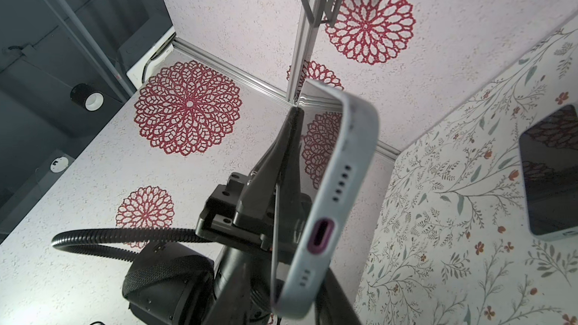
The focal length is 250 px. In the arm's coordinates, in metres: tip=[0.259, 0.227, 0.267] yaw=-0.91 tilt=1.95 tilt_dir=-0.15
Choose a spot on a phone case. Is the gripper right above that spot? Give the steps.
Phone case: pixel (337, 168)
Where the gripper would land: (280, 280)
Gap right in the picture ≈ 0.031 m
Gap up in the picture ≈ -0.045 m (measured in the arm's xy plane; from this camera angle, the point appears above the landing spot)
Picture right, in the arm's axes = (cos(yaw), sin(yaw)) = (cos(-0.91), sin(-0.91)) = (0.614, -0.790)
Picture up, in the arm's axes = (-sin(yaw), cos(yaw)) = (0.790, 0.614)
Move = gap right × picture right + gap up × picture up = 0.031 × (0.614, -0.790) + (-0.045) × (0.790, 0.614) = (-0.017, -0.052) m
Goal = tip + move = (0.259, 0.227) + (-0.017, -0.052) = (0.242, 0.175) m
Distance to move = √((-0.017)² + (-0.052)²) = 0.055 m
Lined up (within 0.02 m)? 0.055 ≥ 0.02, so no
